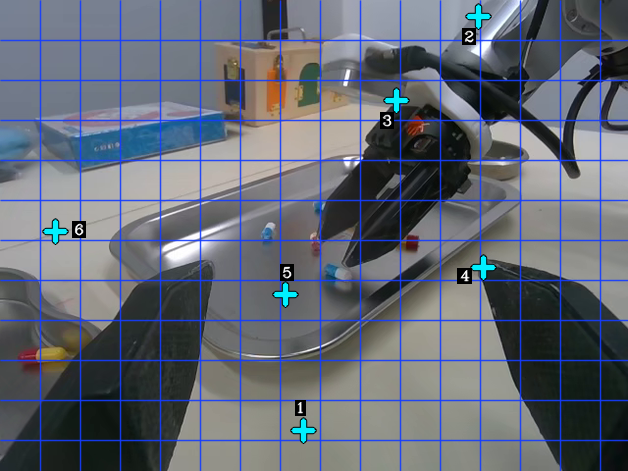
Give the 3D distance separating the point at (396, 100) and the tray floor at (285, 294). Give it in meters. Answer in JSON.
{"result_m": 0.133}
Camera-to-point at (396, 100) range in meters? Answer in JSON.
{"result_m": 0.215}
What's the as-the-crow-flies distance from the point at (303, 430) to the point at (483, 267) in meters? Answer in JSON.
{"result_m": 0.103}
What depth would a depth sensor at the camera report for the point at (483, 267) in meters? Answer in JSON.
{"result_m": 0.102}
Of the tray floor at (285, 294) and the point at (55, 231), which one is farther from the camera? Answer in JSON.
{"result": "point at (55, 231)"}
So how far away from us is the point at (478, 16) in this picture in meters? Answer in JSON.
{"result_m": 0.238}
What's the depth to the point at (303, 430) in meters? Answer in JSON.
{"result_m": 0.158}
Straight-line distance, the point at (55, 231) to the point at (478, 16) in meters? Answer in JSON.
{"result_m": 0.372}
